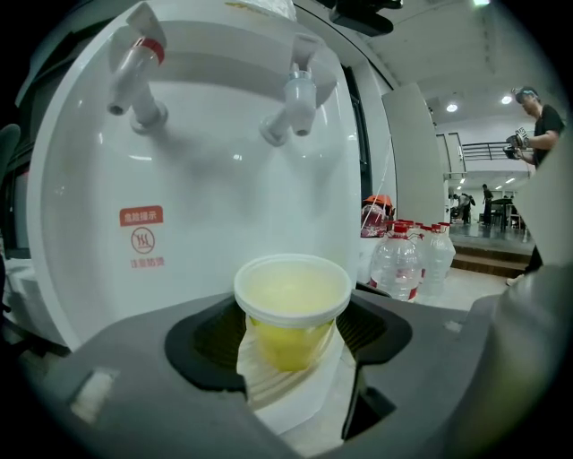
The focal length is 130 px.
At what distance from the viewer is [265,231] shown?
0.373 feet

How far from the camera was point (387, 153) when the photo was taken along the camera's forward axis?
3.461 feet

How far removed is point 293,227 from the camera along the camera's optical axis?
127 millimetres

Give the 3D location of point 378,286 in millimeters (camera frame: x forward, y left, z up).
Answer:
(552, -431, -290)

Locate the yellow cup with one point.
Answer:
(293, 300)

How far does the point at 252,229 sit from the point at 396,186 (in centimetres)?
142.3

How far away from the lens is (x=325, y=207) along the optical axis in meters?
0.139

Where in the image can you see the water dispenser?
[197,197]

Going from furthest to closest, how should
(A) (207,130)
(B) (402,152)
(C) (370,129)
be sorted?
(C) (370,129) > (B) (402,152) > (A) (207,130)

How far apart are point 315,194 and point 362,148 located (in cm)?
153.5

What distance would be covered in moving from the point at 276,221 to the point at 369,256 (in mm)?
872

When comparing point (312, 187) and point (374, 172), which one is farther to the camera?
point (374, 172)

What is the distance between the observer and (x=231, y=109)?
0.090 m

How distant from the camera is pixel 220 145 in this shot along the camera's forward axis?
90mm

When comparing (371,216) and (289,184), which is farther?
(371,216)

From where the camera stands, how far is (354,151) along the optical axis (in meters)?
0.132

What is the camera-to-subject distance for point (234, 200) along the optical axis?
0.325 ft

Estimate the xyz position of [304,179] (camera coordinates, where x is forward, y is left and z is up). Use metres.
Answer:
(0.132, -0.016, 0.047)
